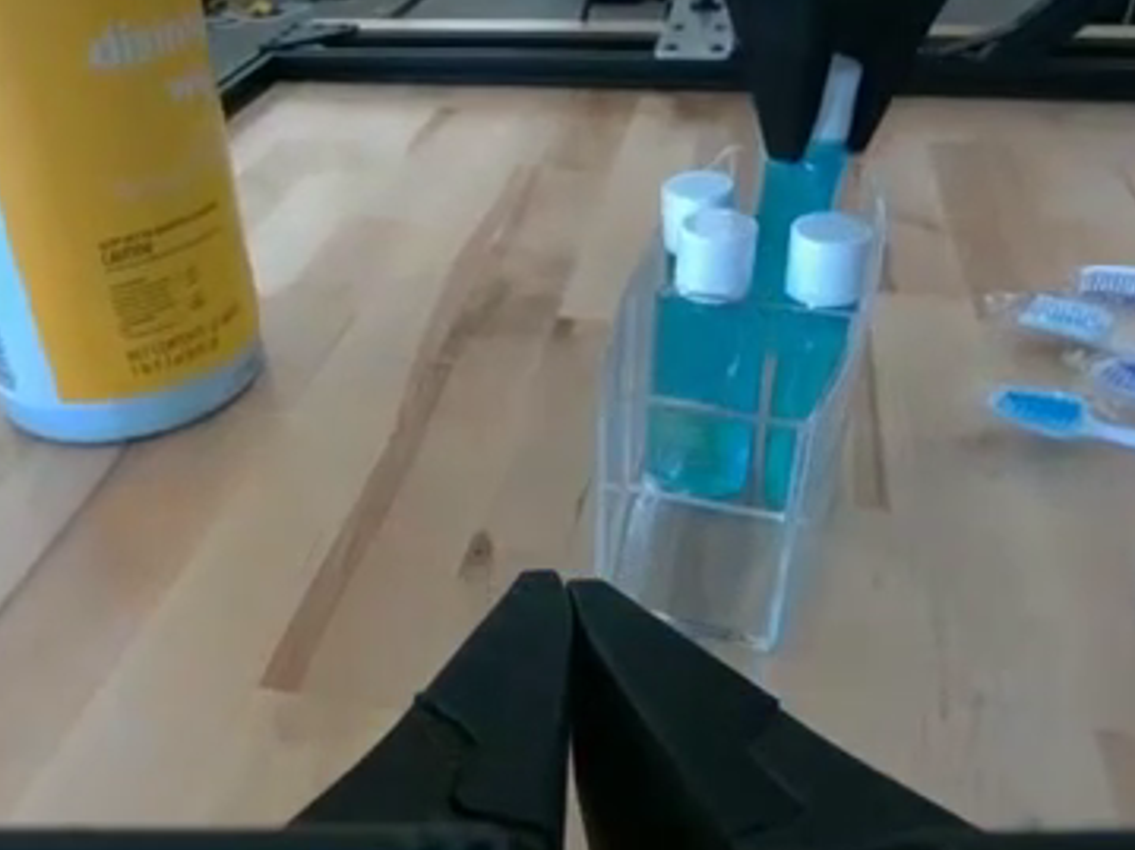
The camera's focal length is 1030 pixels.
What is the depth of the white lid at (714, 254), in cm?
31.4
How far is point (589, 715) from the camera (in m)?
0.087
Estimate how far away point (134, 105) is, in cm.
33.6
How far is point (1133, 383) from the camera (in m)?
0.393
